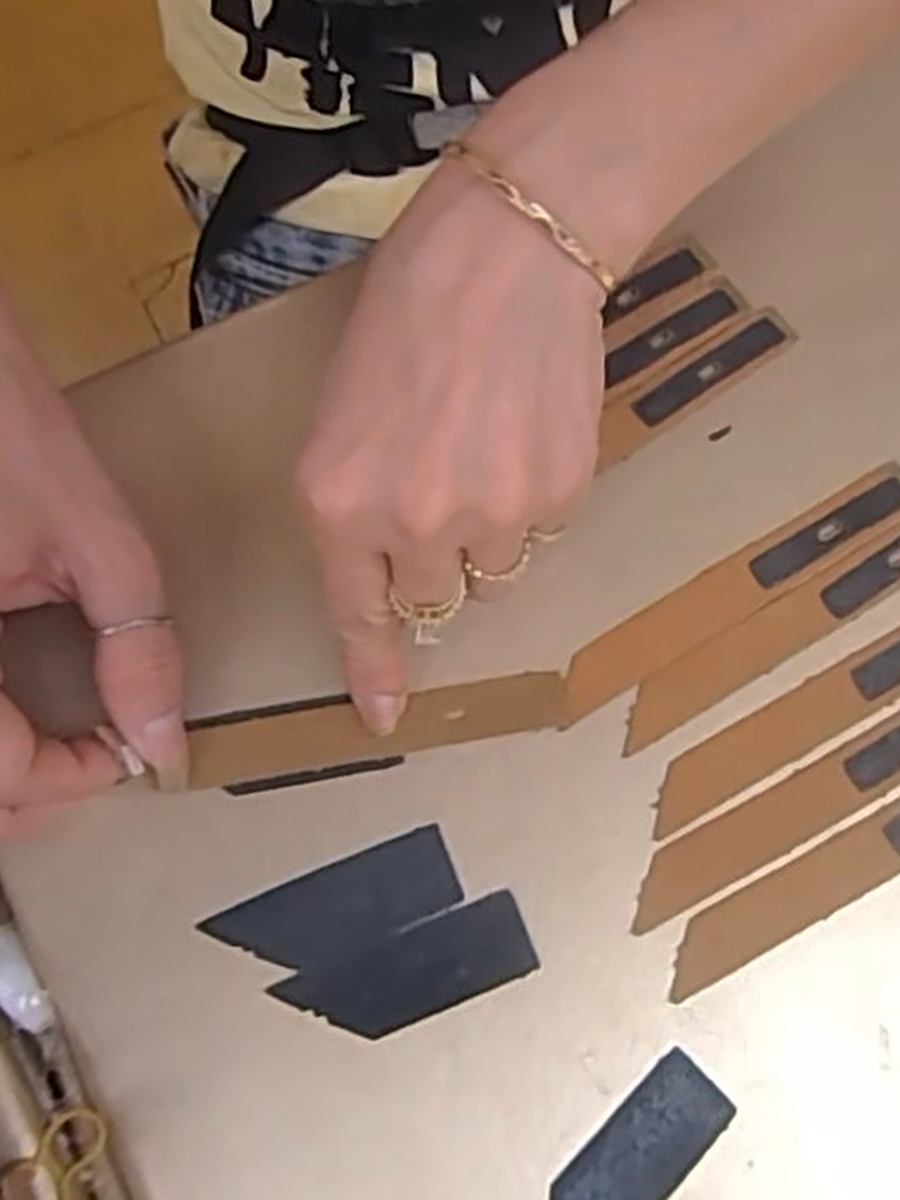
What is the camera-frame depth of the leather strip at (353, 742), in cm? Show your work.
Opposite edges: (190, 761), (567, 693)
Actual span across the line of sight: about 10.7 cm
Span in pixels = sqrt((567 - 190)^2 + (761 - 693)^2) = 383 px
Focal length: about 1090 px
Distance = focal length * actual span / span in pixels = 1090 * 10.7 / 383 = 30.5 cm
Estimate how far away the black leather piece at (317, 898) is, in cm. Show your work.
Opposite edges: (199, 931), (439, 827)
Actual span across the line of sight: about 6.9 cm
Span in pixels = sqrt((439 - 199)^2 + (931 - 827)^2) = 262 px
Distance = focal length * actual span / span in pixels = 1090 * 6.9 / 262 = 28.7 cm
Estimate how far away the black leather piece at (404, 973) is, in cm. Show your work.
Opposite edges: (279, 1001), (517, 902)
Actual span across the line of sight: about 6.7 cm
Span in pixels = sqrt((517 - 279)^2 + (1001 - 902)^2) = 258 px
Distance = focal length * actual span / span in pixels = 1090 * 6.7 / 258 = 28.3 cm
